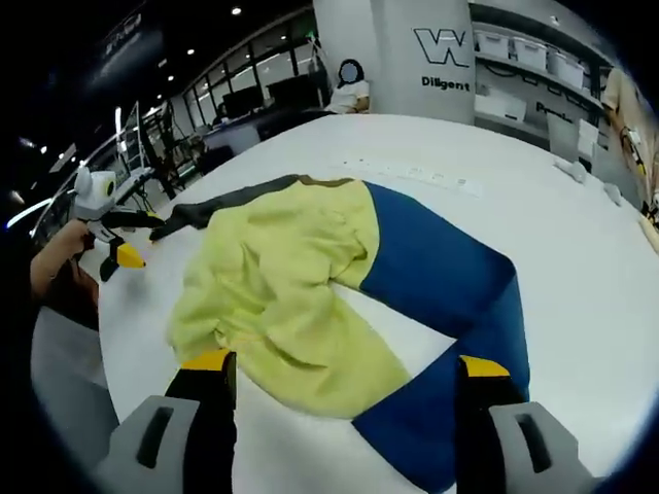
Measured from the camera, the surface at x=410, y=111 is 77.9in away.
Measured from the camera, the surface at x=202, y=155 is 80.6in away.
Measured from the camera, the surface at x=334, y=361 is 6.0in away.
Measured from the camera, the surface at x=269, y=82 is 113.2in away.
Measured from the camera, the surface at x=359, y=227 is 9.8in away.
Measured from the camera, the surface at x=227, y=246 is 10.4in away.
